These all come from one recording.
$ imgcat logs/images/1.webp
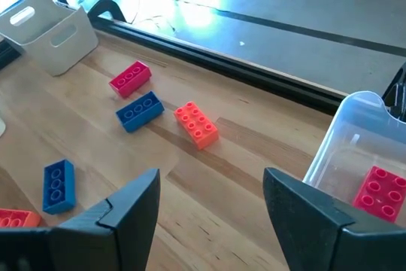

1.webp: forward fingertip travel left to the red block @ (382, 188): 9.8 cm.
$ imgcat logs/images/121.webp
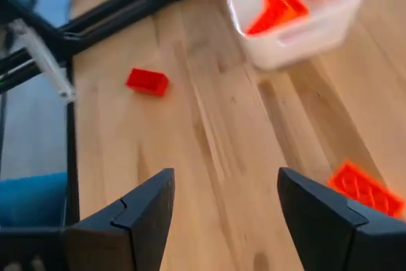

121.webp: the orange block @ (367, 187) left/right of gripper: Right.
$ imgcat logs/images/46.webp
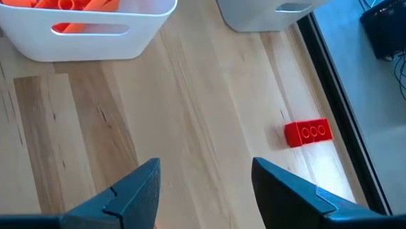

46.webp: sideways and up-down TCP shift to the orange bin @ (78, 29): 9.6 cm to the left / 6.4 cm up.
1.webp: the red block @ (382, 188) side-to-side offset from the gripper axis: 16.7 cm to the right.
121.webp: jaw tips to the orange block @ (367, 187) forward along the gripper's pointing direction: 11.3 cm.
